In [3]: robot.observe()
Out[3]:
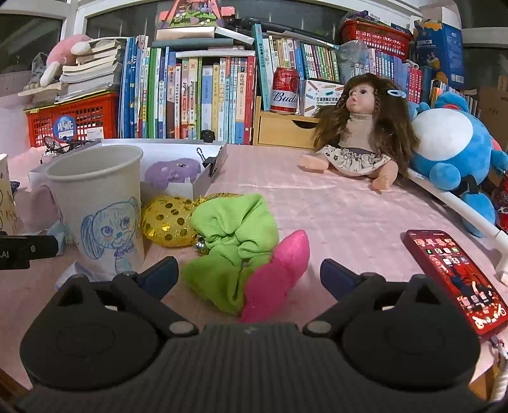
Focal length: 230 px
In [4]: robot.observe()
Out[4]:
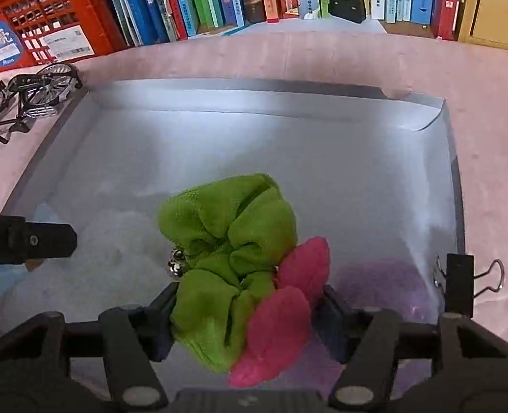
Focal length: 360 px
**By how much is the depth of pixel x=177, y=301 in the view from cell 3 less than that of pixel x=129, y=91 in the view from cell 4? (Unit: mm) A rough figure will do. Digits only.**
144

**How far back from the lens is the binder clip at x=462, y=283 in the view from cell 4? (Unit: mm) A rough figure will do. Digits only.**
157

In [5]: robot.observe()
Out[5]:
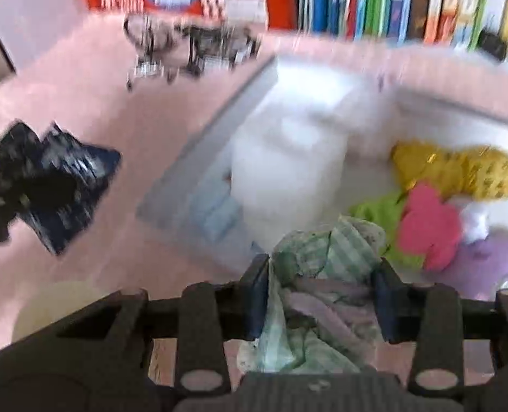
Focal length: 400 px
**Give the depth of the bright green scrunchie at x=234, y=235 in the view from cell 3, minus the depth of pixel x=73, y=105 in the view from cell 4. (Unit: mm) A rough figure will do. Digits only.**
-125

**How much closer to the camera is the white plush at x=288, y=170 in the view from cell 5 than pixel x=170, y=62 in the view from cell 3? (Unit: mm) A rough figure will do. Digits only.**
280

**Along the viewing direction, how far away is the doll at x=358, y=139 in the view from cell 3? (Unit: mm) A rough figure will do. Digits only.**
416

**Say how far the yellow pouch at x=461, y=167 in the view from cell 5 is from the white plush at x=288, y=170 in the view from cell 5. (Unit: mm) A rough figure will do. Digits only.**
143

